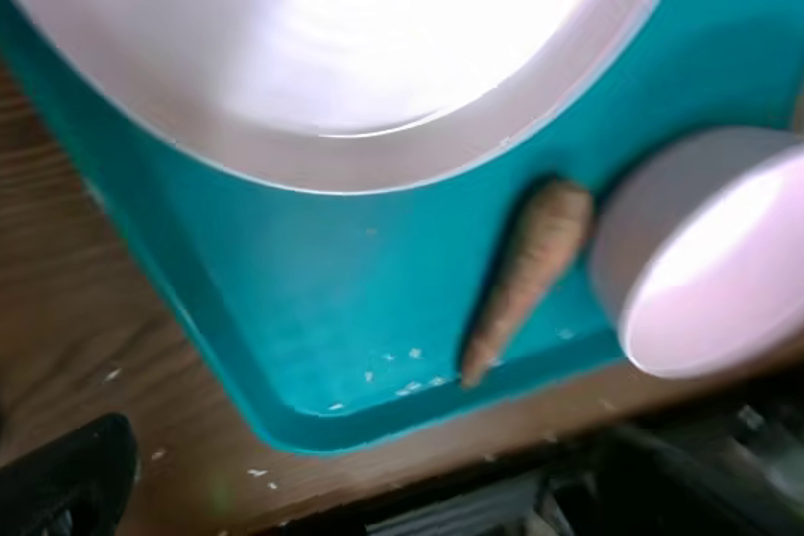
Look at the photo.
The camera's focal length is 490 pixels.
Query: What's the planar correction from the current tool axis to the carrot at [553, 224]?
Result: 7.4 cm to the right and 0.4 cm up
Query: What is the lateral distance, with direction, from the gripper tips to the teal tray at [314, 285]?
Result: 2.3 cm to the left
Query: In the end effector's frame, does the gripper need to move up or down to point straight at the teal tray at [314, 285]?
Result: down
